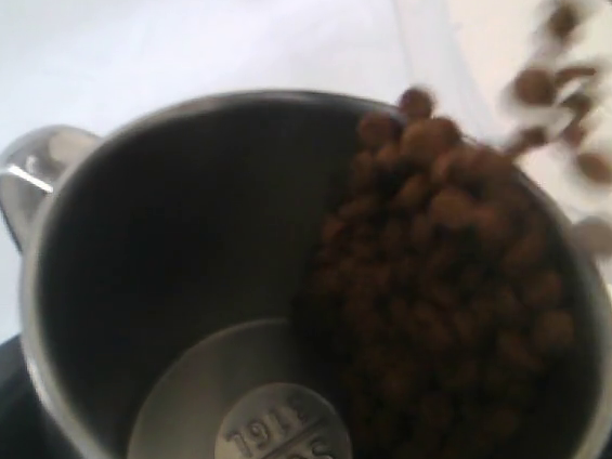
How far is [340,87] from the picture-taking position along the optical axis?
0.381m

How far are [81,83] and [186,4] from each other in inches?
3.44

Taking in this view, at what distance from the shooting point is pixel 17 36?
33.0cm

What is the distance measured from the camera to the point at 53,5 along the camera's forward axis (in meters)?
0.335

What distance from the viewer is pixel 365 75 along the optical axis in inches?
15.14

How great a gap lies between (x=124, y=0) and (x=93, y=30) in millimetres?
28

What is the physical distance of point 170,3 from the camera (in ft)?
1.158

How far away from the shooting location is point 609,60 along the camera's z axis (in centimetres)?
28.5

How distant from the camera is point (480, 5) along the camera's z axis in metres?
0.347

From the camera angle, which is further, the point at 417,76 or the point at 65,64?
the point at 417,76

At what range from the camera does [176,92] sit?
1.172ft

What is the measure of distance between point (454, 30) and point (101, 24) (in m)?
0.243

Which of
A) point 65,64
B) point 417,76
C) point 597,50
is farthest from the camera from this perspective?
point 417,76

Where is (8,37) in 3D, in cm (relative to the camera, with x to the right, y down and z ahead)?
(-18.4, -11.9, 32.8)

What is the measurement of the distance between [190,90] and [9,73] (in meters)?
0.109

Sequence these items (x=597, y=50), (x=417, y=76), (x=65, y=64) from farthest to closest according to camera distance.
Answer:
(x=417, y=76) → (x=65, y=64) → (x=597, y=50)

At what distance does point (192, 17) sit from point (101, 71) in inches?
2.78

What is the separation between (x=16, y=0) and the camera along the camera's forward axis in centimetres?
33.0

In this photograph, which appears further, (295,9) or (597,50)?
(295,9)

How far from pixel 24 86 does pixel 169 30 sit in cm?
9.7

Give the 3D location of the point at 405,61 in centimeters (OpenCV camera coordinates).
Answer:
(7.3, -12.4, 39.1)

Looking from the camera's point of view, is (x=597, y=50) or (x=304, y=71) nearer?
(x=597, y=50)

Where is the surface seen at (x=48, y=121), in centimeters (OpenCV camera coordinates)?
(-16.3, -6.8, 33.6)
